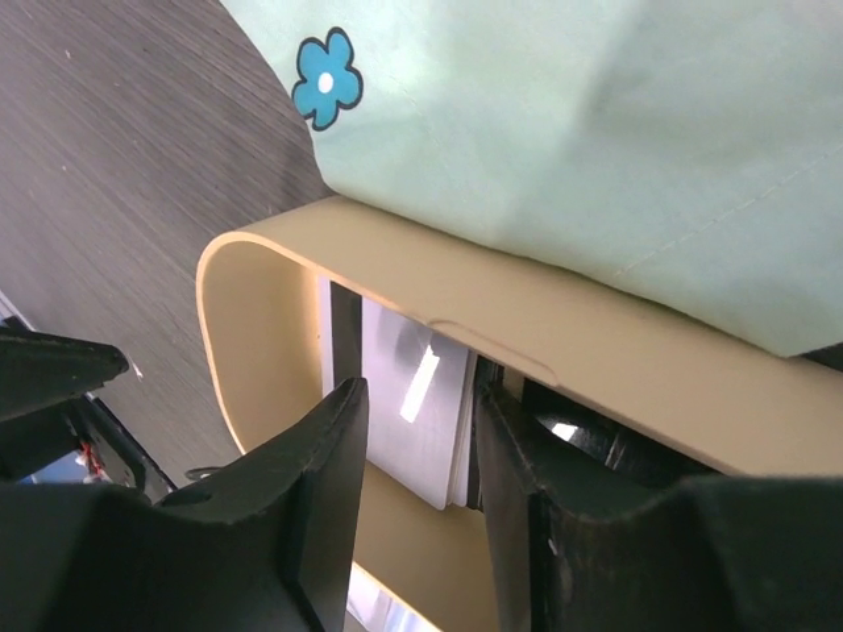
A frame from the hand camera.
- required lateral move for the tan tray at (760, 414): right
